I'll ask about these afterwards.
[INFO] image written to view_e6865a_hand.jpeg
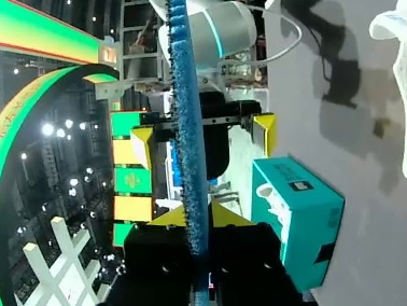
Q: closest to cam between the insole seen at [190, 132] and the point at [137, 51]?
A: insole seen at [190, 132]
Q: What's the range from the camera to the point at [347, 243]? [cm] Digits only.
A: 42.1
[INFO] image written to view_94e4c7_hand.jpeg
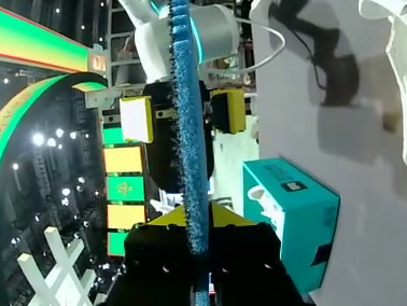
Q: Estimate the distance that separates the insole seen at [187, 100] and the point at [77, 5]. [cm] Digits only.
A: 730.2
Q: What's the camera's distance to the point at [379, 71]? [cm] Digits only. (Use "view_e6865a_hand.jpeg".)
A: 29.1
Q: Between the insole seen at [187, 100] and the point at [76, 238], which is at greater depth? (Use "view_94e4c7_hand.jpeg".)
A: point at [76, 238]
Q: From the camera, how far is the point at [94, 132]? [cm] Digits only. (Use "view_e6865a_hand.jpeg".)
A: 636.3
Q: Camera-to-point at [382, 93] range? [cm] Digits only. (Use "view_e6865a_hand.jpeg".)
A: 29.3
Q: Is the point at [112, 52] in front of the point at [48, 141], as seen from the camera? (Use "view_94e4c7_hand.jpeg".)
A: Yep.
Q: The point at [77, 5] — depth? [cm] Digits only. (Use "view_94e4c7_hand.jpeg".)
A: 485.4
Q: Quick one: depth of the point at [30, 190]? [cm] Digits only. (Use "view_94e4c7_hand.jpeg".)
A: 411.8
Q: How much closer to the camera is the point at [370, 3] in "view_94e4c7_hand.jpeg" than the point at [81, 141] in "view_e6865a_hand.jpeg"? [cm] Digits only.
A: 573.1
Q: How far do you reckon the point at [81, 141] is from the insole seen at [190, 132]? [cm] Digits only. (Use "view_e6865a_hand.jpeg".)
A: 673.2
